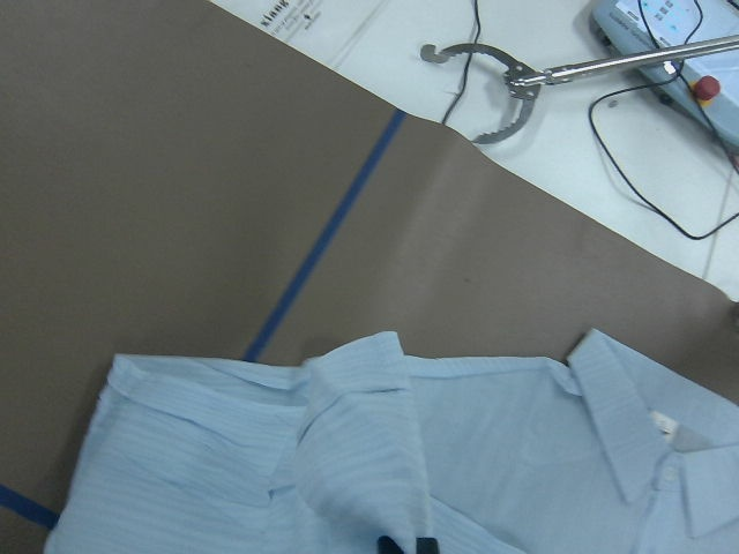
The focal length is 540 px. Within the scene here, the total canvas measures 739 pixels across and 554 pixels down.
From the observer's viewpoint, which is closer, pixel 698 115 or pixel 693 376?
pixel 693 376

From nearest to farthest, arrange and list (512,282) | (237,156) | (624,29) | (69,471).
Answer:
(69,471), (237,156), (512,282), (624,29)

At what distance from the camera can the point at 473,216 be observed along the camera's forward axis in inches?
18.79

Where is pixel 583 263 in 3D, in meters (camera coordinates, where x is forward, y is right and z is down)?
(0.492, 0.196, -0.015)

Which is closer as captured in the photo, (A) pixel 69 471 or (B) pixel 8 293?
(A) pixel 69 471

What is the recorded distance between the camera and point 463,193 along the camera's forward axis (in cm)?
47.8

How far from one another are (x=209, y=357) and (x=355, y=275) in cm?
12.5

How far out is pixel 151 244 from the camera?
386mm

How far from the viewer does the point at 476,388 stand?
1.366ft

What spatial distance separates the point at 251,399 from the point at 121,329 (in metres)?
0.103

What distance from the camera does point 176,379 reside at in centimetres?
32.2

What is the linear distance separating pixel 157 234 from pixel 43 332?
0.322 ft

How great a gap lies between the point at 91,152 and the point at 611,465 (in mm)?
450

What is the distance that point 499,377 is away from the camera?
0.424 metres

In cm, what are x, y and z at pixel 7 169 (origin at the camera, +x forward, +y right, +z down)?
(37.1, -25.2, -7.7)

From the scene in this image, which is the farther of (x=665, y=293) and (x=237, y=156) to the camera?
(x=665, y=293)

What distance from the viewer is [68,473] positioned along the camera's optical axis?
329 millimetres

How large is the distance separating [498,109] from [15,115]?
465mm

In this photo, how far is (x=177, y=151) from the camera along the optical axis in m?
0.409

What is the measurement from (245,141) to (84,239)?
0.140 meters

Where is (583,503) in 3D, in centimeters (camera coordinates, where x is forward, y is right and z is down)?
(38.9, 15.5, 16.2)

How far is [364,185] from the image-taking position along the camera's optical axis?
1.453ft

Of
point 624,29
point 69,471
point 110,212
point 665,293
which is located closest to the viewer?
point 69,471
